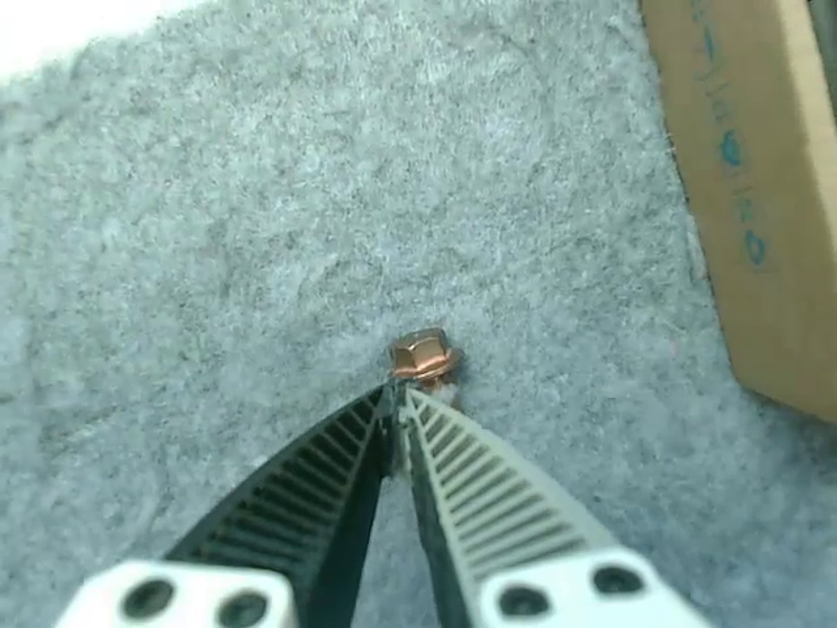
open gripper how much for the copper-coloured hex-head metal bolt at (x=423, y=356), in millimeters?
17
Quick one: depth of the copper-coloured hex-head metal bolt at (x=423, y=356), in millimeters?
144
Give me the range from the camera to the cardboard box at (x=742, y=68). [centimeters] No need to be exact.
12
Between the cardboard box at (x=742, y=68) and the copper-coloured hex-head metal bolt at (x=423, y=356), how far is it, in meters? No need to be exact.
0.09
